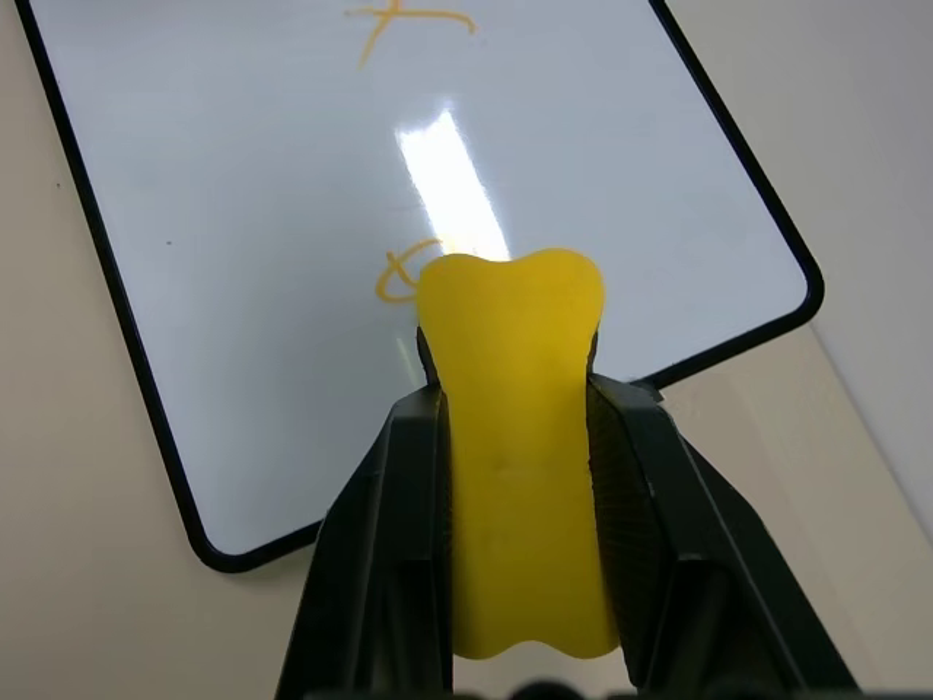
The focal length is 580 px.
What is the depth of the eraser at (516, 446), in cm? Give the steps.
True size ≈ 6.0 cm
Endpoints: (509, 261), (525, 640)
Size in the image = √((525 - 509)² + (640 - 261)²) = 379 px
Distance = focal length × true size / size in the image = 580 × 6.0 / 379 = 9.2 cm
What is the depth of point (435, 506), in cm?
6.5
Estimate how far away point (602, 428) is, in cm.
8.2
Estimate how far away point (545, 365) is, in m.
0.09
